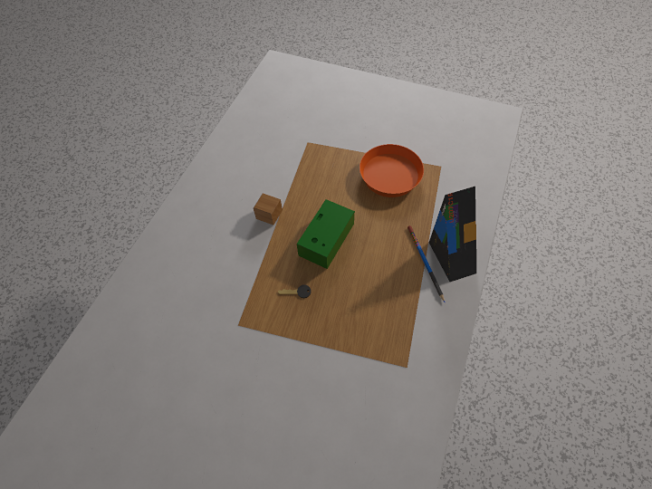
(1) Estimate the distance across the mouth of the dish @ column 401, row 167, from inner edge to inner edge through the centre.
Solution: roughly 114 millimetres
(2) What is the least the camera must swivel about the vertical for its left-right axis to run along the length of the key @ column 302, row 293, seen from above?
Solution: roughly 9°
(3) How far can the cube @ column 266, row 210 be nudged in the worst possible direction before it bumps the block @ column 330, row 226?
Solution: roughly 68 millimetres
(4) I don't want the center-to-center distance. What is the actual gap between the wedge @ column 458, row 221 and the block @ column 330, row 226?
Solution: roughly 131 millimetres
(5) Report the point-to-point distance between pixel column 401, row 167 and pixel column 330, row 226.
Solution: roughly 206 millimetres
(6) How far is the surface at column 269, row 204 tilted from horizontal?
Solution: roughly 1°
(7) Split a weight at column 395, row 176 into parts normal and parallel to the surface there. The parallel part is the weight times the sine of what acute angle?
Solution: roughly 0°
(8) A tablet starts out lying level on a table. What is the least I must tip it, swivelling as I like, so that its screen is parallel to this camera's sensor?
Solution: roughly 31°
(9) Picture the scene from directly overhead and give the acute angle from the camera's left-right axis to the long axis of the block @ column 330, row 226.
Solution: roughly 62°
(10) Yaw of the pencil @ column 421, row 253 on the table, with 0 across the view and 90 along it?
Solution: roughly 74°
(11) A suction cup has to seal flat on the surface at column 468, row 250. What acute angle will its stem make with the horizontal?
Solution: roughly 31°
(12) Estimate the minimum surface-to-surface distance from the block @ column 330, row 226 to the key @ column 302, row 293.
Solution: roughly 42 millimetres
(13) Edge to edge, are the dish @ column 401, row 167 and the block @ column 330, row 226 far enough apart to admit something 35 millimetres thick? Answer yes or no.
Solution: yes
